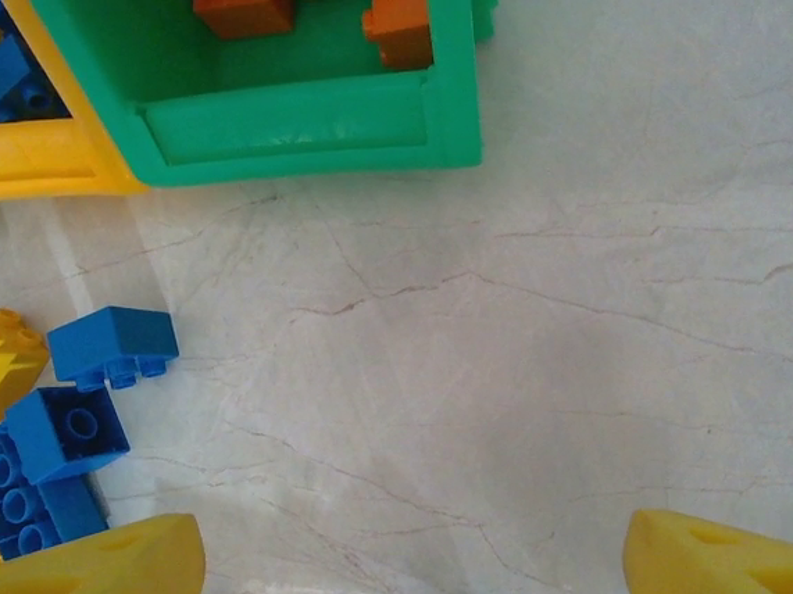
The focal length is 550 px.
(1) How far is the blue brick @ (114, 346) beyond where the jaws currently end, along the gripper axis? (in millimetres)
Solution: 103 mm ahead.
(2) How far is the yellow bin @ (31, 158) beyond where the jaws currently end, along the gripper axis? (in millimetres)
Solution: 135 mm ahead.
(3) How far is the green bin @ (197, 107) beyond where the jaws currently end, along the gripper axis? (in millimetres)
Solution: 111 mm ahead.
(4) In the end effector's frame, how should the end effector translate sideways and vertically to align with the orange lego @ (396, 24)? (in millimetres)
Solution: It's 4 mm left and 84 mm up.
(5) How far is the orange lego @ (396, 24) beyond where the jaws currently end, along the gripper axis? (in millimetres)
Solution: 120 mm ahead.
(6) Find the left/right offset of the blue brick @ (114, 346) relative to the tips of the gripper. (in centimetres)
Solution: Looks like 10.5 cm left.
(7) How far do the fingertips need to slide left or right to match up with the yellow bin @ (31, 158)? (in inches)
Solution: It comes to 5.4 in left.
